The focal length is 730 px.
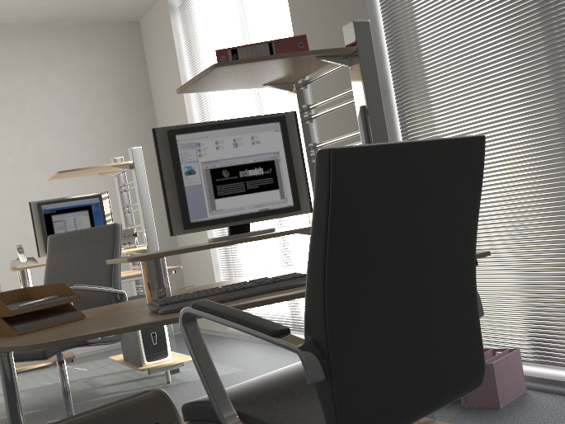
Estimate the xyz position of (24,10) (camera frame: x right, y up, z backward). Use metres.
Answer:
(-2.15, 1.68, -6.27)

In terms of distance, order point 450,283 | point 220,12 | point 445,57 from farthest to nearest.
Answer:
point 220,12 → point 445,57 → point 450,283

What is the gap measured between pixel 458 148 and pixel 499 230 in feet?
6.33

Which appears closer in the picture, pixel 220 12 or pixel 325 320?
pixel 325 320

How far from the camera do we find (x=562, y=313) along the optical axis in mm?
3070

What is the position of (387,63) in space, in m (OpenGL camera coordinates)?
(0.56, 0.80, -3.91)

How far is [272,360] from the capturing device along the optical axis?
16.0 ft

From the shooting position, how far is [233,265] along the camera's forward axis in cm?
612

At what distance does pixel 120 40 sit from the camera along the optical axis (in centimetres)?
697

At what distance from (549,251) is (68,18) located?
5.07 metres

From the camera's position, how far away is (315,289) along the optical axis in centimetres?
135

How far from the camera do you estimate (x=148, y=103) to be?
7047 millimetres

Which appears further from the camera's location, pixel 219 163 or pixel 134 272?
pixel 134 272

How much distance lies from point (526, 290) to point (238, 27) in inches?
131

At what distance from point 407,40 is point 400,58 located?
0.11 metres

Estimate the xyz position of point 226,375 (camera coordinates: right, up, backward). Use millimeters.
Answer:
(-354, -1037, -4642)

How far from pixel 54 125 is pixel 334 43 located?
3382mm

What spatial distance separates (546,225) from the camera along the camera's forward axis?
308cm

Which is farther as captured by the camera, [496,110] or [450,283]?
[496,110]

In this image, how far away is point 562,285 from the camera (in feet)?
10.0

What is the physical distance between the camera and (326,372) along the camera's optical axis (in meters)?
1.36

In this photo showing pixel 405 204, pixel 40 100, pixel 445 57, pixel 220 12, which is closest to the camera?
pixel 405 204

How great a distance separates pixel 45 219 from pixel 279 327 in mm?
3908
